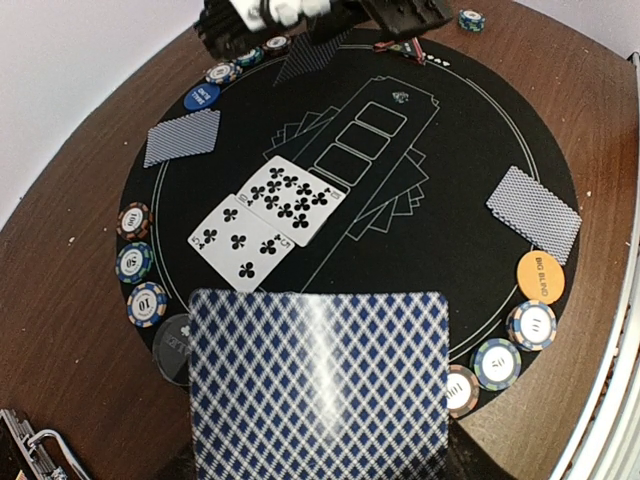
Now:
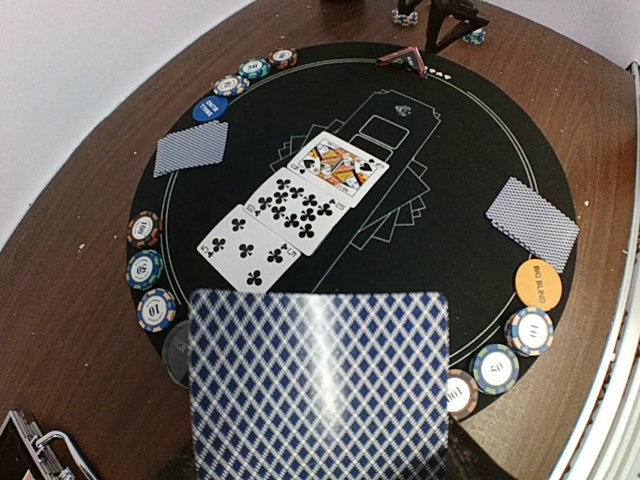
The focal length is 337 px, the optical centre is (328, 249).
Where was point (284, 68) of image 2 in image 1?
[278, 55]
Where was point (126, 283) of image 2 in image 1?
[116, 277]
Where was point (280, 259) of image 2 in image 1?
[273, 250]
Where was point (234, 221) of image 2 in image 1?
[226, 211]
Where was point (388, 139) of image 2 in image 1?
[385, 126]
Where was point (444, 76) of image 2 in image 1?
[442, 63]
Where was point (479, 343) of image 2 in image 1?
[480, 337]
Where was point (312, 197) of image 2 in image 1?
[306, 186]
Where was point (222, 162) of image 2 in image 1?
[214, 151]
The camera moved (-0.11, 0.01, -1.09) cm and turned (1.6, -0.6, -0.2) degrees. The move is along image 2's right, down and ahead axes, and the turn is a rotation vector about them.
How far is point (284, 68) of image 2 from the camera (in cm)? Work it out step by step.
Same point in image 1: (278, 55)
Lens distortion: too large to triangulate
Estimated depth ≈ 40.6 cm
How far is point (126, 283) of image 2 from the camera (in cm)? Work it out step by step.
Same point in image 1: (116, 277)
Lens distortion: too large to triangulate
Estimated depth ≈ 30.1 cm
